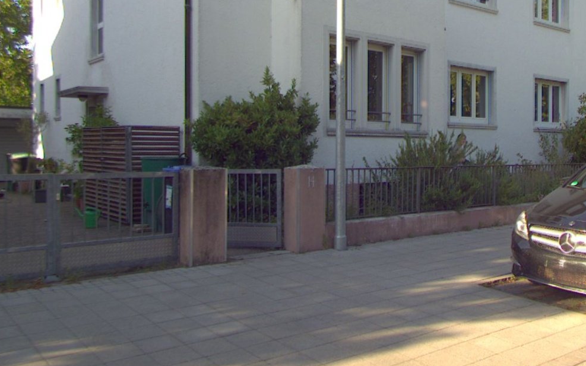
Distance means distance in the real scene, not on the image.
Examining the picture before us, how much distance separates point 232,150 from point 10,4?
1169 inches

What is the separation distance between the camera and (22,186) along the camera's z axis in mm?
18630

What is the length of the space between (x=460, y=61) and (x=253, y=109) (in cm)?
721

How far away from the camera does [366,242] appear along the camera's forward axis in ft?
28.2

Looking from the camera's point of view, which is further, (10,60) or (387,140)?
(10,60)

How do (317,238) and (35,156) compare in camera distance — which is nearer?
(317,238)

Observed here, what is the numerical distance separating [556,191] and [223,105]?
535cm

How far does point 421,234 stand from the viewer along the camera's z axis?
9.24m

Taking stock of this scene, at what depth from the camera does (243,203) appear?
992cm

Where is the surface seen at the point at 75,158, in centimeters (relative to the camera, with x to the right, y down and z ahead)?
(-468, -52, 1325)

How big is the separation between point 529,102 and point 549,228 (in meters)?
11.7

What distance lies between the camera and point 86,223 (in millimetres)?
10377

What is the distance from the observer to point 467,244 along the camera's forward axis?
8.39 m

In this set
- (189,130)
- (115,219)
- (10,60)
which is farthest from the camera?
(10,60)

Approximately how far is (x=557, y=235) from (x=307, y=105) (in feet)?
18.3

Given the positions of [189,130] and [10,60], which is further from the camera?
[10,60]

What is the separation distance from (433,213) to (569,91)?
10589 mm

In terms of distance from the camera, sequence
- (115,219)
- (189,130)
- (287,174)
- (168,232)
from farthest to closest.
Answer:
(115,219)
(189,130)
(287,174)
(168,232)

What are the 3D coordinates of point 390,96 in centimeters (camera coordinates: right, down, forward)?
(201, -171, 1189)

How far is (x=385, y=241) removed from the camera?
28.5ft

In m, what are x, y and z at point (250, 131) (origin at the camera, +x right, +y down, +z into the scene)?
(-0.66, -0.79, 9.37)

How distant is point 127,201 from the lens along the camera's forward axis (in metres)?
10.5

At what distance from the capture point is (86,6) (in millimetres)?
15570
